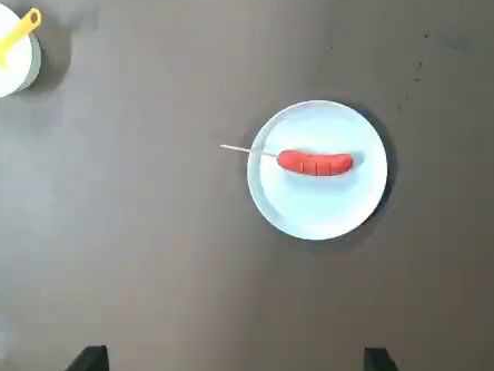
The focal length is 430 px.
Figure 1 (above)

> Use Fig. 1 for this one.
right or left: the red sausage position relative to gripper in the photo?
right
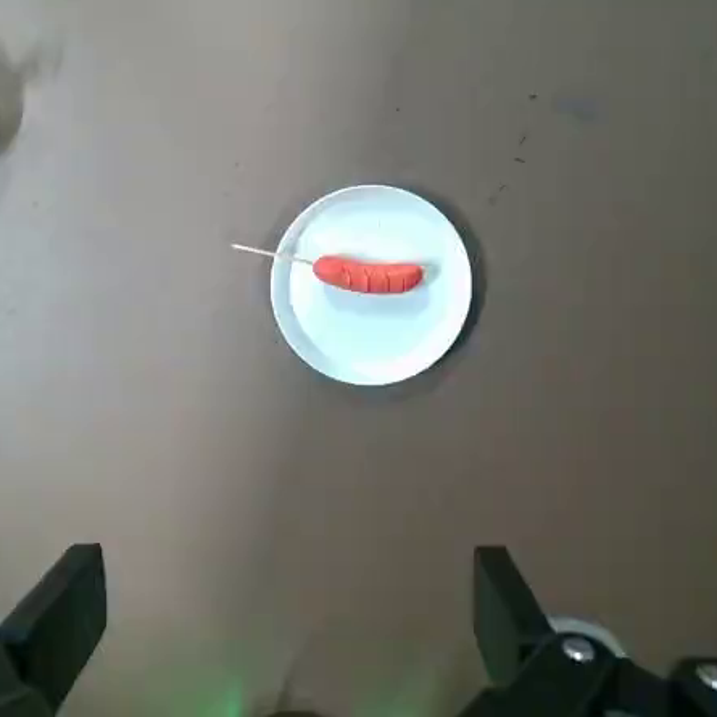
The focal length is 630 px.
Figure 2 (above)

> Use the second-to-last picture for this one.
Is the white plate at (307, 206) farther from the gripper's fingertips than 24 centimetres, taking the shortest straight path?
yes
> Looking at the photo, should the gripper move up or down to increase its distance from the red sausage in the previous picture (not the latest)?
down
